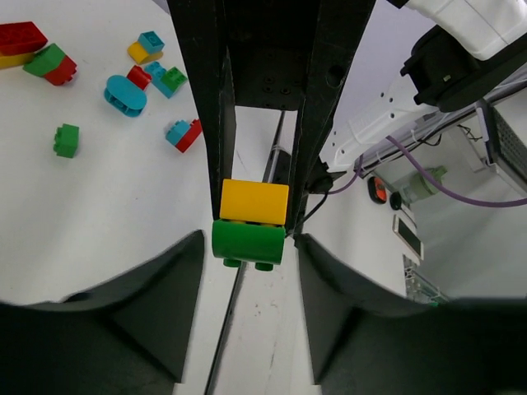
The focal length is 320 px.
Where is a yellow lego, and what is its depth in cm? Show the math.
Position in the image: (248, 201)
Edge pixels: (222, 198), (286, 205)
Span in the image = √((286 - 222)² + (205 - 198)²) = 64 px
Real span ≈ 3.1 cm
Depth = focal length × real span / span in the image = 320 × 3.1 / 64 = 15.5 cm
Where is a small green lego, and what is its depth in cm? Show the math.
Position in the image: (67, 136)
Edge pixels: (63, 156), (69, 124)
Span in the image = √((69 - 63)² + (156 - 124)²) = 33 px
Real span ≈ 4.3 cm
Depth = focal length × real span / span in the image = 320 × 4.3 / 33 = 41.7 cm
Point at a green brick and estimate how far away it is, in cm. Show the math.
Position in the image: (48, 59)
Edge pixels: (32, 73), (60, 49)
Span in the image = √((60 - 32)² + (73 - 49)²) = 37 px
Real span ≈ 5.1 cm
Depth = focal length × real span / span in the image = 320 × 5.1 / 37 = 44.1 cm
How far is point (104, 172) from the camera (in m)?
0.45
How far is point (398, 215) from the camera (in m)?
1.01
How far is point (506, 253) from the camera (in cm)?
109.2
